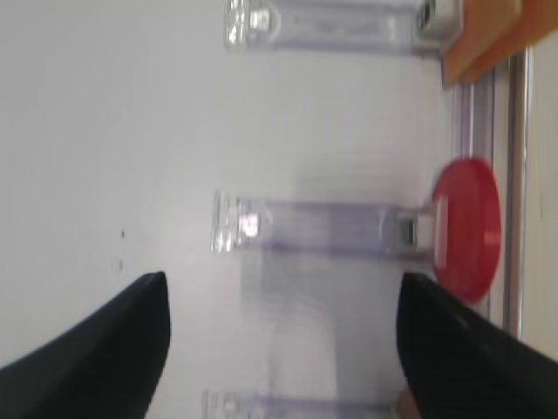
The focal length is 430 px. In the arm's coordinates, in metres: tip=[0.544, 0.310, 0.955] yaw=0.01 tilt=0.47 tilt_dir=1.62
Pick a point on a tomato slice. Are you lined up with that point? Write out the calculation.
Tomato slice: pixel (466, 229)
Where the gripper would land: (284, 255)
Error right in the image ≈ 0.099 m
Error up in the image ≈ 0.018 m
Image right, in the arm's axes = (cos(yaw), sin(yaw)) = (cos(0.01), sin(0.01)) = (1.000, 0.010)
Image up, in the arm's axes = (-sin(yaw), cos(yaw)) = (-0.010, 1.000)
Move = error right × image right + error up × image up = 0.099 × (1.000, 0.010) + 0.018 × (-0.010, 1.000) = (0.099, 0.019) m
Goal = tip + move = (0.544, 0.310) + (0.099, 0.019) = (0.643, 0.329) m
Distance to move = √(0.099² + 0.019²) = 0.101 m
Lined up (within 0.02 m)? 0.101 ≥ 0.02, so no
